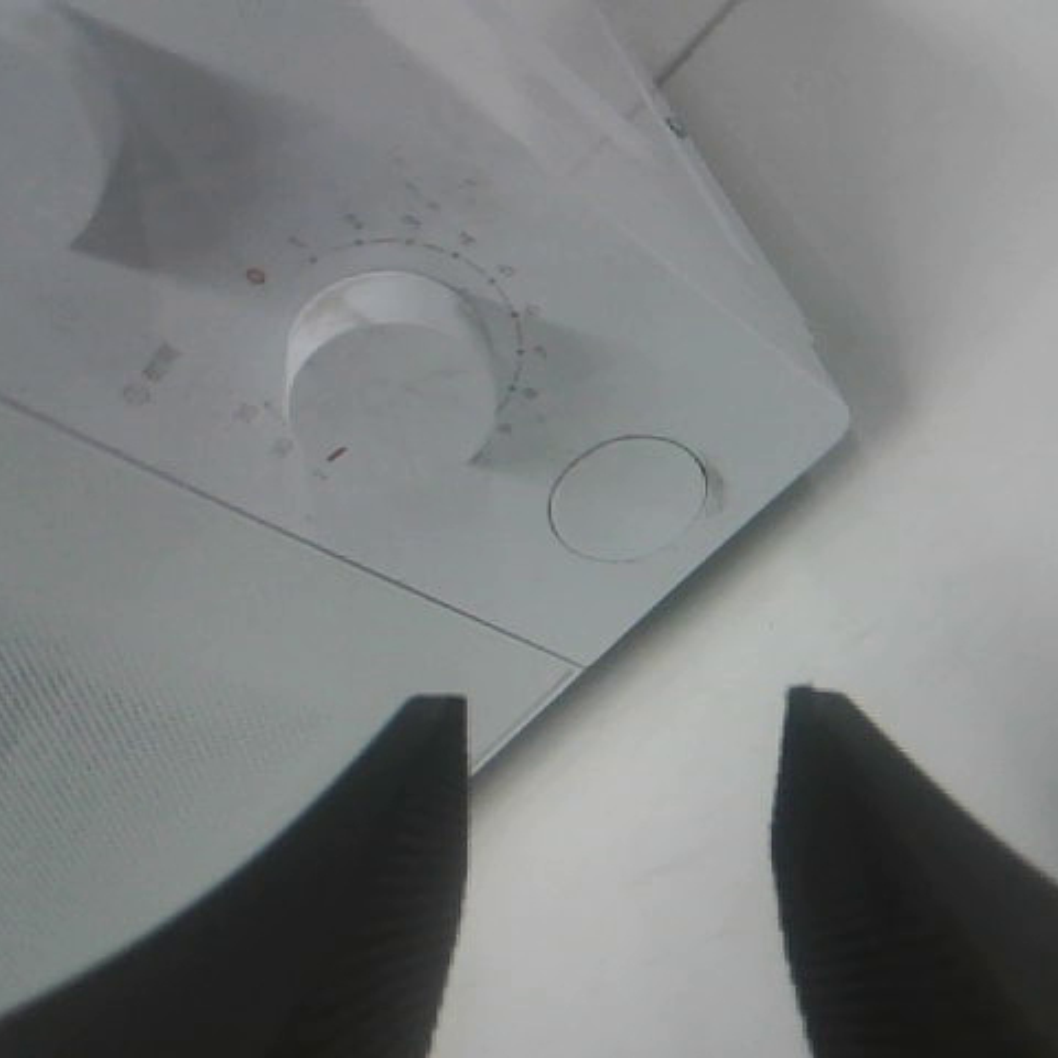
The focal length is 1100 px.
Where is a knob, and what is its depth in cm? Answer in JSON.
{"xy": [393, 364], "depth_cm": 18.6}
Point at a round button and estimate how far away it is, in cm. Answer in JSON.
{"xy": [633, 494], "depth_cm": 23.5}
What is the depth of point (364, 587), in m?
0.236
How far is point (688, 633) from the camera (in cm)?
27.4
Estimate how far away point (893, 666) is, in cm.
22.4
